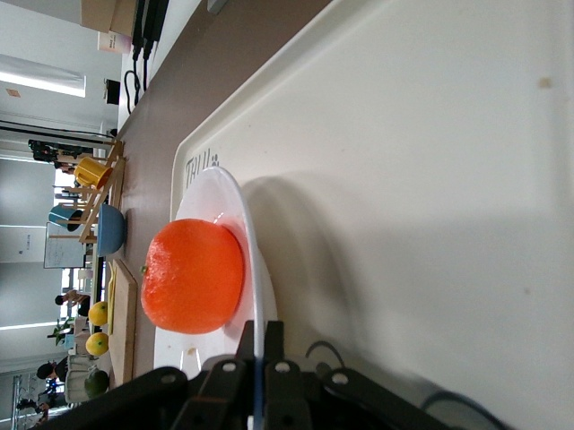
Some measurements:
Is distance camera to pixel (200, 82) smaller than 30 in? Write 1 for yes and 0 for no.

1

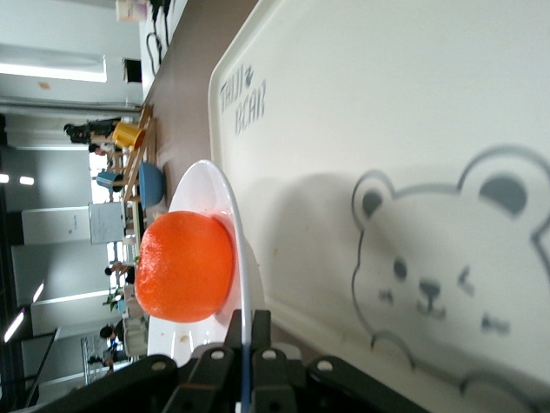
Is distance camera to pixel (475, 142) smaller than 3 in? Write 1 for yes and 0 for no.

0

